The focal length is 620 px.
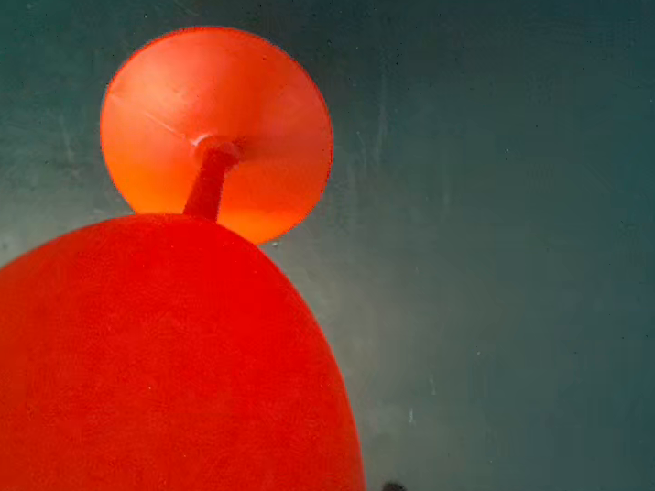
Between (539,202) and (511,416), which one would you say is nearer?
(539,202)

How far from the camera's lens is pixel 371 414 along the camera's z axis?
0.321 meters

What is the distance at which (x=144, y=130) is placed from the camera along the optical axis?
0.157 m

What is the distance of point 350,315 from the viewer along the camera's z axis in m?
0.310

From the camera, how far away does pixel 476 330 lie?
31.6cm

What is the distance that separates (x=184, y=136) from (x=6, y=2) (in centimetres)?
17.3

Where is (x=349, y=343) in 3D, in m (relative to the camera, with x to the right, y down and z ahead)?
(0.012, 0.043, 0.313)

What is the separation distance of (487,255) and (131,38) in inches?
7.71

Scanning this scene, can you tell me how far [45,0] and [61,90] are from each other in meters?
0.038

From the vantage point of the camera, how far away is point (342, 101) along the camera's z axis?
0.289 m

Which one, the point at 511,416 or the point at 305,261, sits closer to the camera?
the point at 305,261

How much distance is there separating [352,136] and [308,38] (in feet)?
0.157

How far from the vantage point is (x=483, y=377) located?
322mm

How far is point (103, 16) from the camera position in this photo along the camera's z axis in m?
0.274

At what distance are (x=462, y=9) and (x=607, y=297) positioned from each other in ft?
0.514

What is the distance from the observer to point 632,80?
0.296m

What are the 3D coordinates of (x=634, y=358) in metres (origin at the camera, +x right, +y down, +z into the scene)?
(0.162, 0.054, 0.326)

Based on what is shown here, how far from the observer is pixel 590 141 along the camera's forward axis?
0.986ft

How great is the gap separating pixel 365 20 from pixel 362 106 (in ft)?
0.124

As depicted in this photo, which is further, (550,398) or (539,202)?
(550,398)

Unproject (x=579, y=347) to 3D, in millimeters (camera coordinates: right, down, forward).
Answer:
(131, 48, 322)
